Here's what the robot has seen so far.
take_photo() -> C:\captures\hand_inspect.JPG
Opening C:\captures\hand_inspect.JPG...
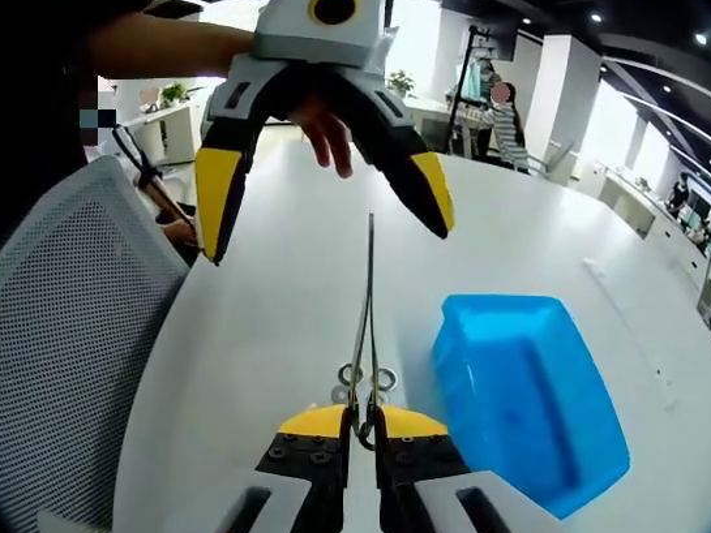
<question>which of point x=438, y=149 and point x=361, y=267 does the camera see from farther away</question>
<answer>It's point x=438, y=149.</answer>
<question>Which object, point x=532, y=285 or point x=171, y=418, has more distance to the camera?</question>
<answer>Point x=532, y=285 is deeper.</answer>
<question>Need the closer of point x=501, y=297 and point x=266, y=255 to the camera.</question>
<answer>Point x=501, y=297 is the nearer one.</answer>
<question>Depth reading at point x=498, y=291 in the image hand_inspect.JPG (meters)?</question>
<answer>Its depth is about 0.277 m.</answer>
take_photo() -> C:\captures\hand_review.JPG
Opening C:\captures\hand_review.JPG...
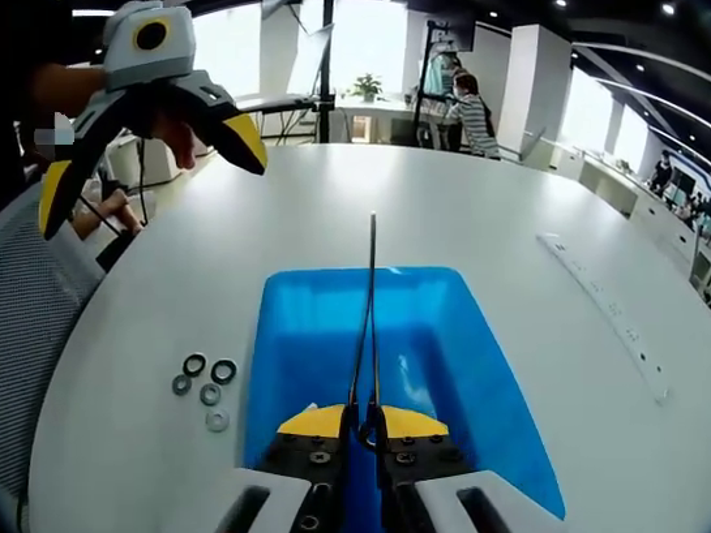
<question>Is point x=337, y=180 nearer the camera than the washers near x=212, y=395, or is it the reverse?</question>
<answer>Going with the washers near x=212, y=395.</answer>
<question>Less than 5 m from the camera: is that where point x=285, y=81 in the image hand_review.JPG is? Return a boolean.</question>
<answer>true</answer>
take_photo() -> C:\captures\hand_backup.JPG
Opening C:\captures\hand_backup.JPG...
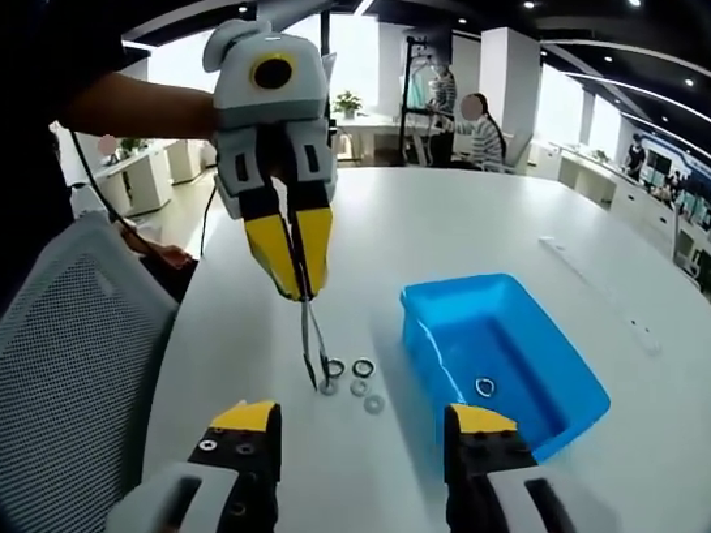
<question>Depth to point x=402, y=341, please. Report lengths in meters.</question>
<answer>Around 0.245 m.</answer>
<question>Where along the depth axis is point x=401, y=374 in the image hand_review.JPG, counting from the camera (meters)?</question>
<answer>Point x=401, y=374 in the image hand_review.JPG sits about 0.165 m away.</answer>
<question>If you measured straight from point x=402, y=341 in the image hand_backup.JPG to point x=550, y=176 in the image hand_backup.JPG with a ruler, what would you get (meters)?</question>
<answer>Approximately 3.300 m.</answer>
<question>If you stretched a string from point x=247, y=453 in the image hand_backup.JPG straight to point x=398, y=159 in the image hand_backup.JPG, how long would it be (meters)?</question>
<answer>Just about 2.312 m.</answer>
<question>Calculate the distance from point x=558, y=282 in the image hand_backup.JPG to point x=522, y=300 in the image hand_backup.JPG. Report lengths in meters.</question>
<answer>Best guess: 0.171 m.</answer>
